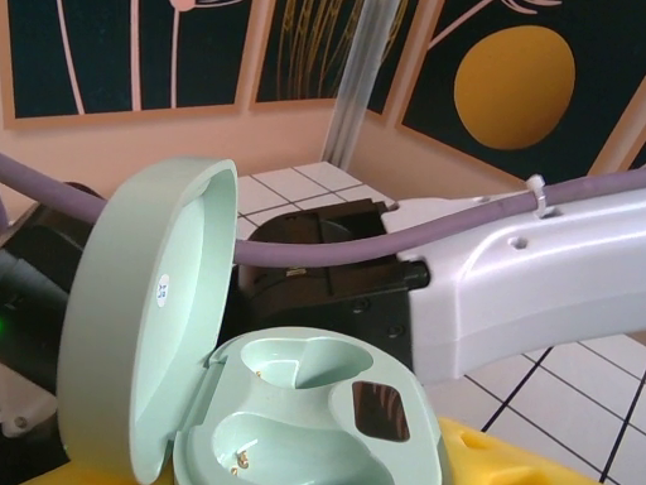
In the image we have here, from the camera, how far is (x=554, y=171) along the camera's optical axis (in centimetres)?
77.0

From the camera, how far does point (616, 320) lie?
190 millimetres

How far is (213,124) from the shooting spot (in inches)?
28.39

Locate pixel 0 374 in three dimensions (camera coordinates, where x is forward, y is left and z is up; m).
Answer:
(0.235, 0.160, -0.065)

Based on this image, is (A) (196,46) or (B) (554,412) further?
(A) (196,46)

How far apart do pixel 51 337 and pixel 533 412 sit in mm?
475

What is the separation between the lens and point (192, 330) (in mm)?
94

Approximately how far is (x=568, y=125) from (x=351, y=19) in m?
0.381

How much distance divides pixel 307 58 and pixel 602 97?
1.415 feet

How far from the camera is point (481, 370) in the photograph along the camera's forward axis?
539 mm

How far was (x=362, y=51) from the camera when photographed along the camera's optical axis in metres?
0.889

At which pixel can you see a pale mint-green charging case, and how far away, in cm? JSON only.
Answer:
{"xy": [317, 466], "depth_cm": 7.1}

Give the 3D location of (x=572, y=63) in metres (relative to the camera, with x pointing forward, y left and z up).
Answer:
(0.726, -0.347, 0.249)

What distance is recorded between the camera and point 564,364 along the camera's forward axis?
0.591m

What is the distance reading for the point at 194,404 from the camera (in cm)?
7.6

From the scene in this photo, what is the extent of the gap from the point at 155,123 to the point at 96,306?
639mm

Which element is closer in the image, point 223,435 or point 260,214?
point 223,435

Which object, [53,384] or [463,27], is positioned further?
[463,27]
